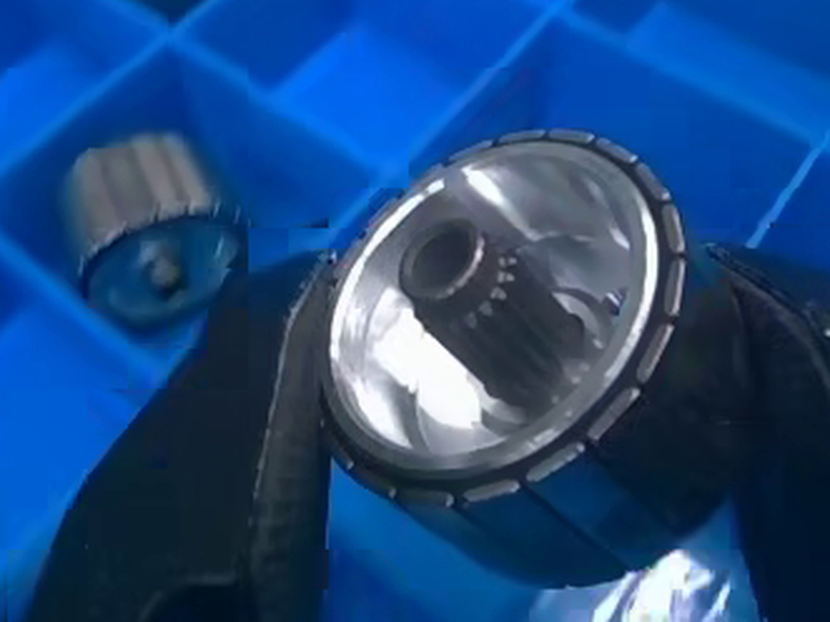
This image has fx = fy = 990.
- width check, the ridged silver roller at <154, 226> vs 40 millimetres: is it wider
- no
